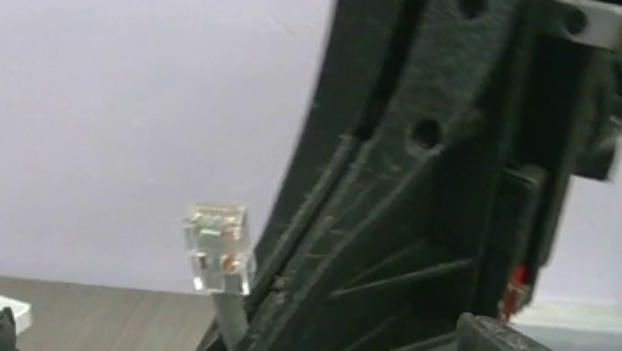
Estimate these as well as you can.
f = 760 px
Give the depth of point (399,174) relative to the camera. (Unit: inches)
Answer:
7.3 in
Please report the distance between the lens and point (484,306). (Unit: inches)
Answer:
8.4 in
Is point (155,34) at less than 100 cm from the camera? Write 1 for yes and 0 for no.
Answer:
1
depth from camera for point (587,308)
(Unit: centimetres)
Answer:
89.3 cm
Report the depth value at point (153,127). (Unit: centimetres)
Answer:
88.9 cm
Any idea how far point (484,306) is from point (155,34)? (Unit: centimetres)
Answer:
71.0 cm
